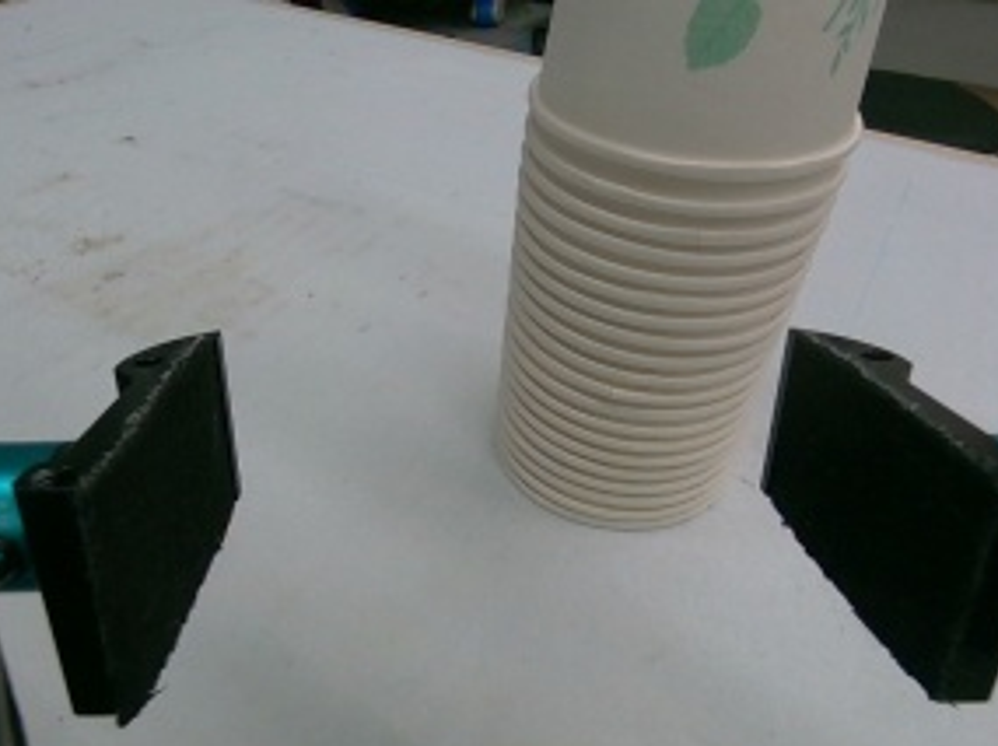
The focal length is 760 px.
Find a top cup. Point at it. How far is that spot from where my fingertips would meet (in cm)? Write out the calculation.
Where the fingertips would meet: pixel (501, 463), depth ≈ 11.2 cm
Top cup: pixel (702, 78), depth ≈ 13.6 cm
Ahead = object depth - fingertip depth = 13.6 - 11.2 = 2.4 cm
Right of the fingertips ≈ 3.8 cm
Down from the fingertips ≈ -6.8 cm
Total distance = sqrt(ahead^2 + right^2 + down^2) = sqrt(2.4^2 + 3.8^2 + (-6.8)^2) = 8.2 cm
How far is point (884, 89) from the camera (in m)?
1.112
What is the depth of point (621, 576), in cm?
20.3
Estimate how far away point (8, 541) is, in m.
0.079
